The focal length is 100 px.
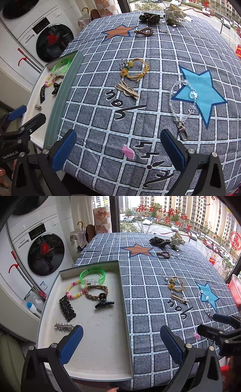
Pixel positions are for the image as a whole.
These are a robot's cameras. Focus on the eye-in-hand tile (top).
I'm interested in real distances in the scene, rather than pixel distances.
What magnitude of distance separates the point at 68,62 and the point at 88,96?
189mm

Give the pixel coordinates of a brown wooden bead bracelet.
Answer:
(145, 31)

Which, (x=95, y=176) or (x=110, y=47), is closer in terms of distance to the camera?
(x=95, y=176)

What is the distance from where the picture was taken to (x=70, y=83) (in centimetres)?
23.8

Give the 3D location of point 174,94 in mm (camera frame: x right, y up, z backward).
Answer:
(97, 6, -159)

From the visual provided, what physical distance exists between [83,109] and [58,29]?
117.5cm

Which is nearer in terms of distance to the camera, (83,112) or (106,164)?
(106,164)

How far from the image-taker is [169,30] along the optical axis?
0.259 meters

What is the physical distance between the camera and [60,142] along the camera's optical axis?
0.235 feet

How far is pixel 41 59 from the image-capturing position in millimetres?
817

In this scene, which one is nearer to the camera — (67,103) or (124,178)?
(124,178)

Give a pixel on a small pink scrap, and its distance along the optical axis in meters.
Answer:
(128,150), 0.138 meters

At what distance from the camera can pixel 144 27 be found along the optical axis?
0.963 ft

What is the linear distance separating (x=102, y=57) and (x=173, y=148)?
26.7 cm

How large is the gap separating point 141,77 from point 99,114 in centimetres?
10.7

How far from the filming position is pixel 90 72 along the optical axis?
0.245 metres

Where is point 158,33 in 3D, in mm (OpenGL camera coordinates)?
(124, 211, -255)

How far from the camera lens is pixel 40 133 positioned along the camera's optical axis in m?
0.204

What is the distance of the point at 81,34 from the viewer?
0.446 metres

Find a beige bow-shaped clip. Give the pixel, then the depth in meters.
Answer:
(127, 89), 0.188 meters

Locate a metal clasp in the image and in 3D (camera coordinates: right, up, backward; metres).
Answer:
(183, 130), at (0.099, -0.050, -0.126)
